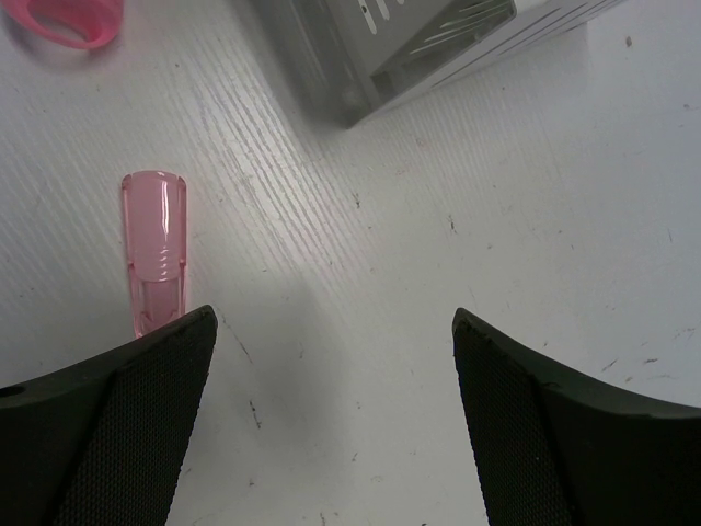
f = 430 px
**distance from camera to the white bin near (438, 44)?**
Approx. 15.0 centimeters

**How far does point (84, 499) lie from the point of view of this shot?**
Approx. 7.7 centimeters

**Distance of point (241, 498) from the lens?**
Approx. 22.6 centimeters

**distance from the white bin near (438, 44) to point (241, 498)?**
Approx. 23.2 centimeters

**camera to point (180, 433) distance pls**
Approx. 12.0 centimeters

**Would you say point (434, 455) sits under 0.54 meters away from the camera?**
Yes

